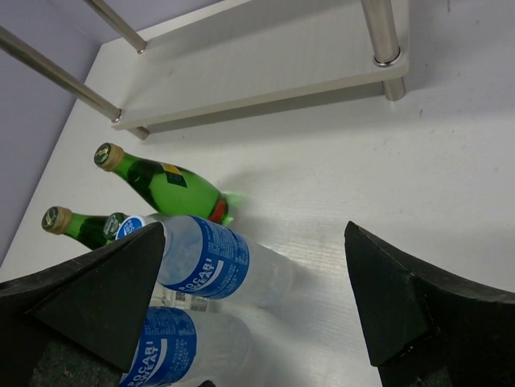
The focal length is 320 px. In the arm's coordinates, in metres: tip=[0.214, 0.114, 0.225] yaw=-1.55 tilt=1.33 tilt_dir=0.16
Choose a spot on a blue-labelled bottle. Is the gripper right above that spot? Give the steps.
Blue-labelled bottle: pixel (210, 261)
Going straight down, the gripper lands at: (364, 286)
Offset right in the picture ≈ -0.081 m
Offset up in the picture ≈ 0.007 m
Picture right, in the arm's axes = (cos(yaw), sin(yaw)) = (cos(-1.55), sin(-1.55)) = (0.021, -1.000)
Picture up, in the arm's axes = (-sin(yaw), cos(yaw)) = (1.000, 0.021)
Move = offset right × picture right + offset up × picture up = -0.081 × (0.021, -1.000) + 0.007 × (1.000, 0.021) = (0.005, 0.081) m
Target = tip + move = (0.214, 0.114) + (0.005, 0.081) = (0.219, 0.195) m
Length of the move = √(0.005² + 0.081²) = 0.081 m
Lined up (within 0.02 m)? 0.081 ≥ 0.02, so no
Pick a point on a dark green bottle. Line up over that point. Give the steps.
Dark green bottle: pixel (175, 191)
Going straight down, the gripper lands at: (364, 286)
Offset right in the picture ≈ -0.177 m
Offset up in the picture ≈ 0.104 m
Picture right, in the arm's axes = (cos(yaw), sin(yaw)) = (cos(-1.55), sin(-1.55)) = (0.021, -1.000)
Picture up, in the arm's axes = (-sin(yaw), cos(yaw)) = (1.000, 0.021)
Move = offset right × picture right + offset up × picture up = -0.177 × (0.021, -1.000) + 0.104 × (1.000, 0.021) = (0.100, 0.179) m
Target = tip + move = (0.214, 0.114) + (0.100, 0.179) = (0.314, 0.293) m
Length of the move = √(0.100² + 0.179²) = 0.205 m
Lined up to begin with (within 0.02 m)? 0.205 ≥ 0.02, so no
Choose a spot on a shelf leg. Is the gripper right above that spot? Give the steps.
Shelf leg: pixel (378, 11)
Going straight down, the gripper lands at: (364, 286)
Offset right in the picture ≈ 0.069 m
Offset up in the picture ≈ 0.224 m
Picture right, in the arm's axes = (cos(yaw), sin(yaw)) = (cos(-1.55), sin(-1.55)) = (0.021, -1.000)
Picture up, in the arm's axes = (-sin(yaw), cos(yaw)) = (1.000, 0.021)
Move = offset right × picture right + offset up × picture up = 0.069 × (0.021, -1.000) + 0.224 × (1.000, 0.021) = (0.225, -0.064) m
Target = tip + move = (0.214, 0.114) + (0.225, -0.064) = (0.439, 0.050) m
Length of the move = √(0.225² + (-0.064)²) = 0.234 m
Lined up (within 0.02 m)? 0.234 ≥ 0.02, so no
